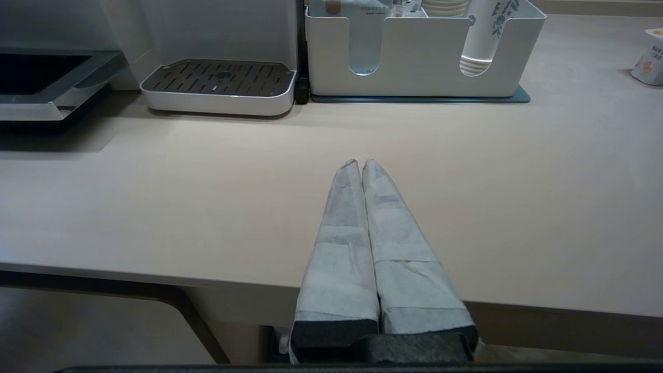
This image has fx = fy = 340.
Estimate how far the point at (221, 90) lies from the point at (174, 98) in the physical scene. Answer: Roughly 5.8 centimetres.
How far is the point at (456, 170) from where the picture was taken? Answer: I'd estimate 35.5 centimetres.
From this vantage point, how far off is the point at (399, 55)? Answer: The camera is 41.2 centimetres from the point at (399, 55).
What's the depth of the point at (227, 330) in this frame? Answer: I'd estimate 40.6 centimetres.
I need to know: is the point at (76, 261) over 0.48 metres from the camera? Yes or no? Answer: no
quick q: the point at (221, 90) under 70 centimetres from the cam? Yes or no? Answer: yes
